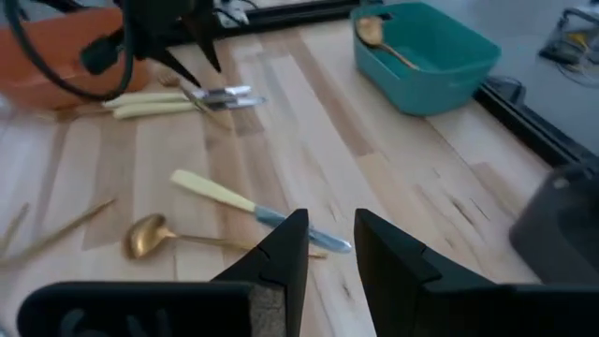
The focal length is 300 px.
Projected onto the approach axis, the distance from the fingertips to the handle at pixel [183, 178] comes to 9 inches.
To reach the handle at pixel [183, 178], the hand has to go left.
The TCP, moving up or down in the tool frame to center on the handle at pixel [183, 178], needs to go 3 inches down.
